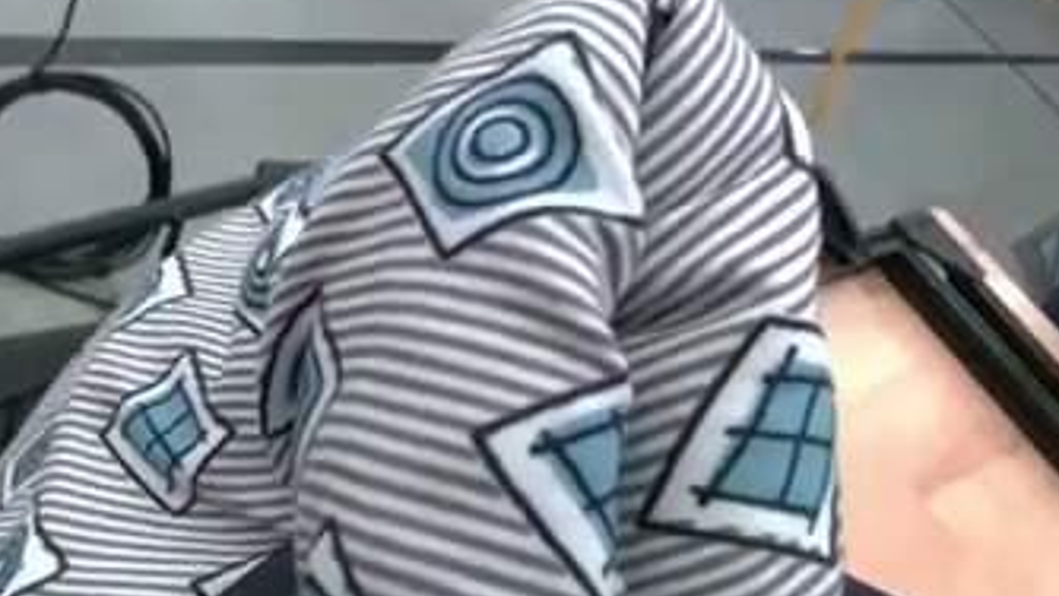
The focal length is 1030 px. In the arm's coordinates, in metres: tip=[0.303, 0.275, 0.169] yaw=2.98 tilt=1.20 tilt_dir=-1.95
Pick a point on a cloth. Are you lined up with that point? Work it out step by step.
Cloth: at (464, 375)
Going straight down, the gripper lands at: (528, 561)
Error right in the picture ≈ -0.026 m
Error up in the picture ≈ -0.012 m (measured parallel to the ground, though from here the point appears above the landing spot)
Picture right, in the arm's axes = (cos(yaw), sin(yaw)) = (cos(2.98), sin(2.98)) = (-0.987, 0.161)
Picture up, in the arm's axes = (-sin(yaw), cos(yaw)) = (-0.161, -0.987)
Move = error right × picture right + error up × picture up = -0.026 × (-0.987, 0.161) + (-0.012) × (-0.161, -0.987) = (0.028, 0.008) m
New position = tip + move = (0.303, 0.275) + (0.028, 0.008) = (0.331, 0.283) m
Length of the move = √(0.028² + 0.008²) = 0.029 m
Lined up (within 0.02 m)? 0.029 ≥ 0.02, so no
